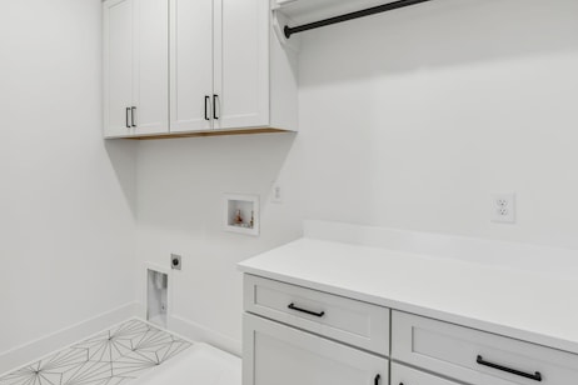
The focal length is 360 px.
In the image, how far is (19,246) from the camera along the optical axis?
2054 mm

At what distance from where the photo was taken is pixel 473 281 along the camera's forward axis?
1.30 m

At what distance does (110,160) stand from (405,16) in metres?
2.12

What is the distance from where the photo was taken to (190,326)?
2.46 m

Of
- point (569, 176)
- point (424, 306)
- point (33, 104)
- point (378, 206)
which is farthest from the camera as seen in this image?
point (33, 104)

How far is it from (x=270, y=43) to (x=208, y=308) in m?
1.70

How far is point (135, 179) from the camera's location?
107 inches

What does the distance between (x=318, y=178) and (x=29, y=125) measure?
1769 mm

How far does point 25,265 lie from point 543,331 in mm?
2502

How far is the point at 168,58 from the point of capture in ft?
6.58

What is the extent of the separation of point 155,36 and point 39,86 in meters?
0.80

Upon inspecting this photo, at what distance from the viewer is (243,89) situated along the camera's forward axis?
1.73 m

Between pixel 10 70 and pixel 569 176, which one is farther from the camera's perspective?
pixel 10 70

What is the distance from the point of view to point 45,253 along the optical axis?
2188 millimetres

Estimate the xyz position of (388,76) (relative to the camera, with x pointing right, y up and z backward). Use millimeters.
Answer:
(455, 542, -1667)

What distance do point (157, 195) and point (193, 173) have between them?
0.43 m

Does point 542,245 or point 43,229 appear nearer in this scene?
point 542,245

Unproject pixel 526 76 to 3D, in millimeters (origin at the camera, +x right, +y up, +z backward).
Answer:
(887, 442, -1399)

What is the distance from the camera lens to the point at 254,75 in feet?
5.57

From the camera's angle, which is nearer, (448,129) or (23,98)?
(448,129)

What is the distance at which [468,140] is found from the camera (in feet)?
4.98

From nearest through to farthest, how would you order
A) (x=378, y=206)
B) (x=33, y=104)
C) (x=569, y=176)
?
(x=569, y=176) < (x=378, y=206) < (x=33, y=104)

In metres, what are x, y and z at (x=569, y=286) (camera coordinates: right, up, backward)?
(0.93, -0.31, -1.30)
